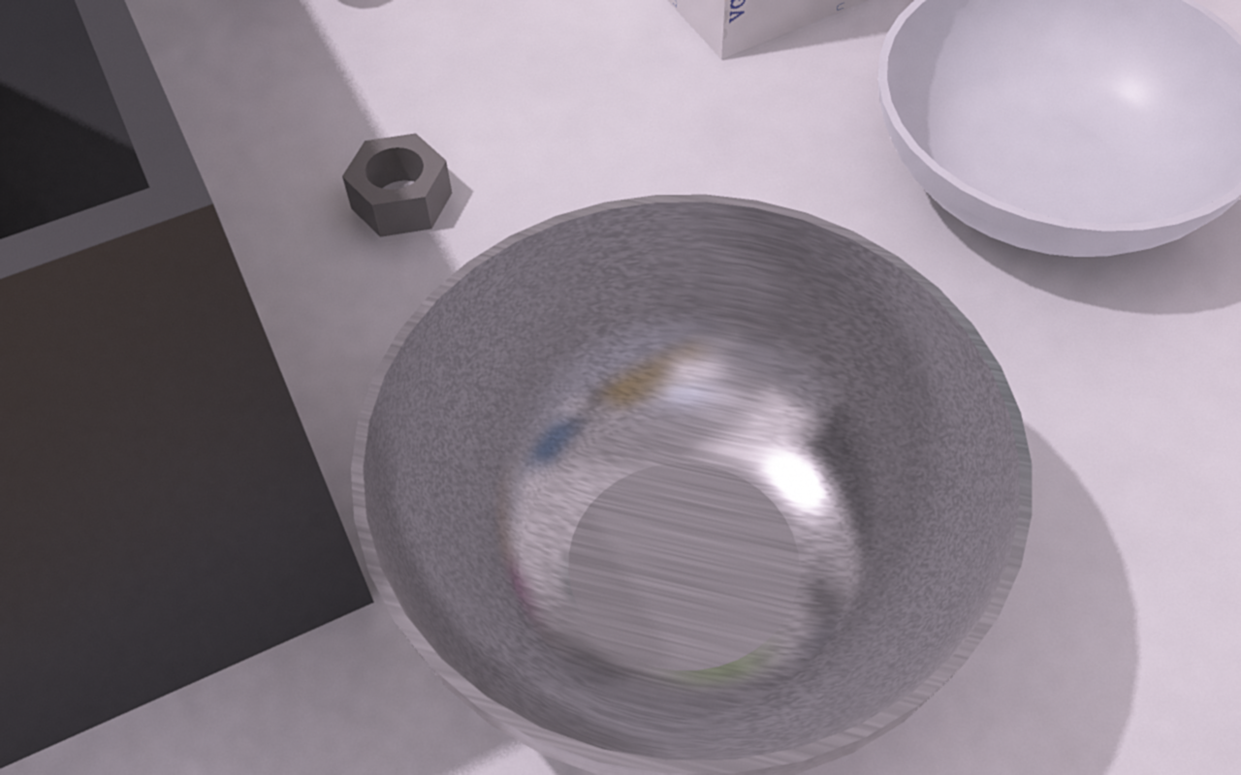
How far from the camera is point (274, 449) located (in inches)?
11.90

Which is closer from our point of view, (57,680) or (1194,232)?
(57,680)

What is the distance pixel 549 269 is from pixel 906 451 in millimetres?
116

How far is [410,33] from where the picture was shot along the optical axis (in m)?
0.523

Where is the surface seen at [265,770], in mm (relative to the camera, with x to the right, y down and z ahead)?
(-97, 104, 350)

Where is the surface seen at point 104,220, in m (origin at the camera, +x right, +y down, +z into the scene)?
(-0.095, -0.031, 0.237)

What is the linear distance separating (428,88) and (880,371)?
22.8 cm

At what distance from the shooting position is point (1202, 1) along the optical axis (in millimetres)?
525

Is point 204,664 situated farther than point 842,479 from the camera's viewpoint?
No

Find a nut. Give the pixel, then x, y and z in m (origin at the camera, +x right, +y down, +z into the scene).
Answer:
(393, 168), at (-0.083, -0.080, 0.470)

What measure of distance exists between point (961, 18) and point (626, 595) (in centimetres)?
25.7

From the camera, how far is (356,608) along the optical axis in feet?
1.234

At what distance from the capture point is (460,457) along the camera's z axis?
37.3cm

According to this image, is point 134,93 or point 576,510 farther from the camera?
point 576,510

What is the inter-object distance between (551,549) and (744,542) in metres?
0.057

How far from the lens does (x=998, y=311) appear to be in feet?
1.430

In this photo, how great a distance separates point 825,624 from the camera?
36.4 centimetres

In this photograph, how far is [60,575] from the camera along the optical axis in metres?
0.301
